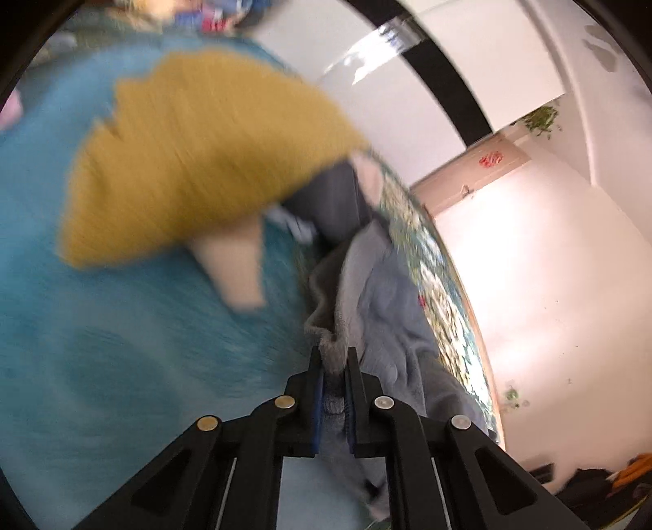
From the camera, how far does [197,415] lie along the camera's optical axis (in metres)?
0.107

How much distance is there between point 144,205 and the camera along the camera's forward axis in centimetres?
11.1

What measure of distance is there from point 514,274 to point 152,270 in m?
2.514

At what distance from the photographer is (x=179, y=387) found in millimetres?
108

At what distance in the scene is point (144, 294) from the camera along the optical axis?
11.5 centimetres

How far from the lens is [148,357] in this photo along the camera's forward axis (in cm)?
10.2

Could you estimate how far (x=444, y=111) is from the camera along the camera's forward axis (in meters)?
1.275

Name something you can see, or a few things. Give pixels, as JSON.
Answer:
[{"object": "teal cover", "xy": [82, 326]}, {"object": "mustard-yellow garment", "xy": [195, 155]}]

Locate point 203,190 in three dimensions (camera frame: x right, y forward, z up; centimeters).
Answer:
(-8.5, 14.1, 6.1)

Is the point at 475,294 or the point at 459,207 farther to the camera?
the point at 459,207

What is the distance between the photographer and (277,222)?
0.812 feet

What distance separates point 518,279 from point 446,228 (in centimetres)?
111.5

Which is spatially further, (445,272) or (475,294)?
(475,294)

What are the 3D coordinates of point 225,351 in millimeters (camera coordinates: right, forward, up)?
(-67, 142, -44)

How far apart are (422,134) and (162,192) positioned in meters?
1.814

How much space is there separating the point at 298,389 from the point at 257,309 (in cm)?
10.3

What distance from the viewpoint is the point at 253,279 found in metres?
0.173

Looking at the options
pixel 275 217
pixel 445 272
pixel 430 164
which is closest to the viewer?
pixel 275 217
